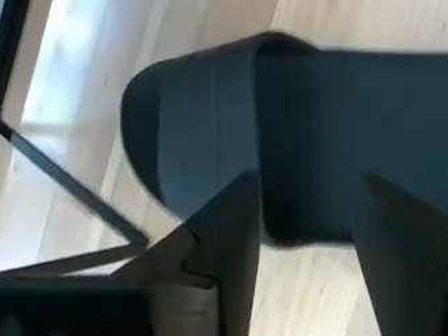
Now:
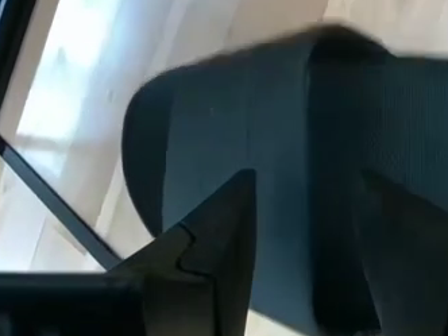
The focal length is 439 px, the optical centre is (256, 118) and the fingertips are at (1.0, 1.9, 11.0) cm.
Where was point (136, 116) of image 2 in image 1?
[130, 106]
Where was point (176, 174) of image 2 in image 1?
[169, 157]
